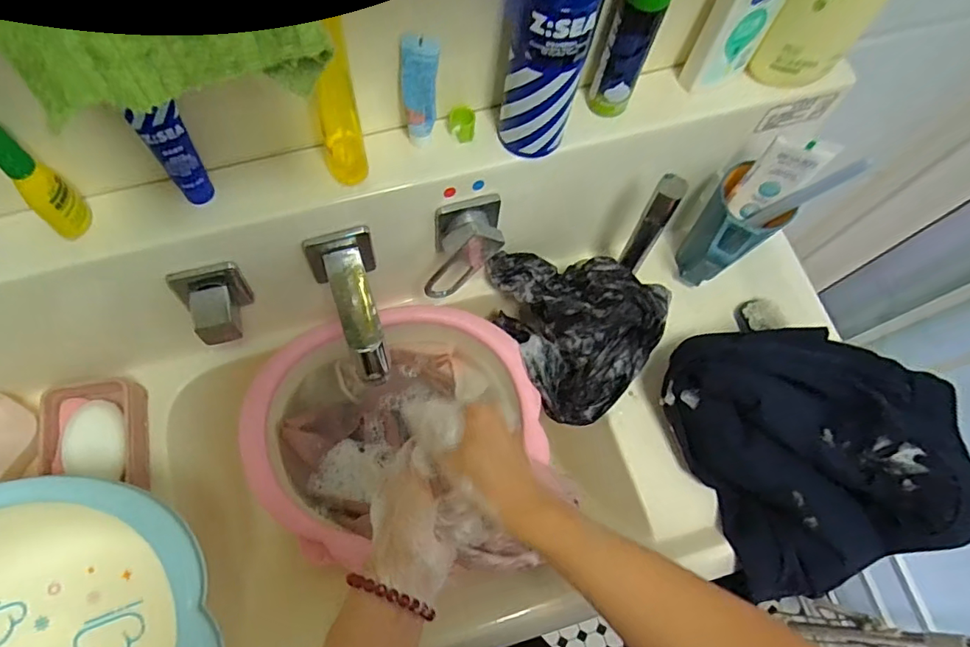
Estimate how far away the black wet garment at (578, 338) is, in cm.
53.1
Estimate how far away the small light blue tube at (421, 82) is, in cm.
39.4
